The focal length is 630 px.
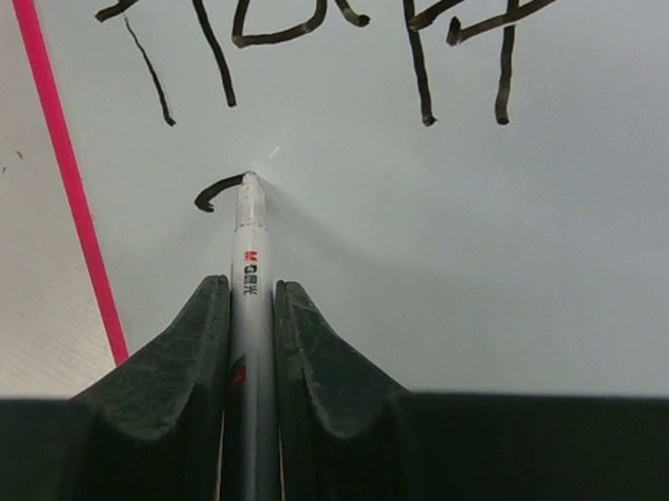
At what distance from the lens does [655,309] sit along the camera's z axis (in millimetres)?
210

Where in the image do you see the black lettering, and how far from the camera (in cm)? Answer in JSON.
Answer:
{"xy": [422, 16], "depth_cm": 15.6}

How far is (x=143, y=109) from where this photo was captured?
6.57 inches

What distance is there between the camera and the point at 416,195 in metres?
0.186

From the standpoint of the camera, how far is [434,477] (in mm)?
32

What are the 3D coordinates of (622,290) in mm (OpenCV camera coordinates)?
(89, 12, 207)

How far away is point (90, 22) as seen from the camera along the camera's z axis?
0.153 metres

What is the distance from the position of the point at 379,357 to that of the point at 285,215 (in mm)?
66

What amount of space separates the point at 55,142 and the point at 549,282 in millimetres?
156

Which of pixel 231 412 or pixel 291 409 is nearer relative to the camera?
pixel 291 409

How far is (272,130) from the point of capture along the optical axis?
172 millimetres

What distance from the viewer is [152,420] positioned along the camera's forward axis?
0.225 feet

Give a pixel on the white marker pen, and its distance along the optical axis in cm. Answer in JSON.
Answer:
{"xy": [250, 240], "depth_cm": 15.0}

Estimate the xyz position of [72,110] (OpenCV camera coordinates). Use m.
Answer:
(-0.073, -0.039, 0.166)

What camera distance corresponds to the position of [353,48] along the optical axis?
16.0cm

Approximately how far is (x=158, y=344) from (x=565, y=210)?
135 millimetres

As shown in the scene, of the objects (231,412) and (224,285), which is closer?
(231,412)

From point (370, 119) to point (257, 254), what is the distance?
0.173 feet

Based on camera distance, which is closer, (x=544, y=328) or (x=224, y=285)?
(x=224, y=285)
